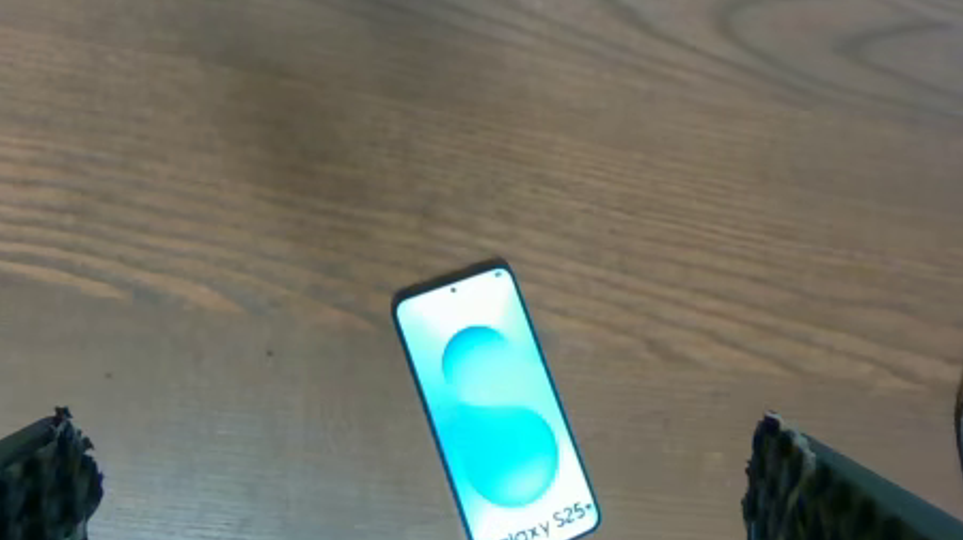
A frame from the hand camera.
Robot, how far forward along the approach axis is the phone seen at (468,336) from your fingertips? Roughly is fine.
About 10 inches
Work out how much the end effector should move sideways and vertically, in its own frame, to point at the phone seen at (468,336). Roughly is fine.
Right 1 inch / down 6 inches
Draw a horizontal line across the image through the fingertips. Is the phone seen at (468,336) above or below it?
Above
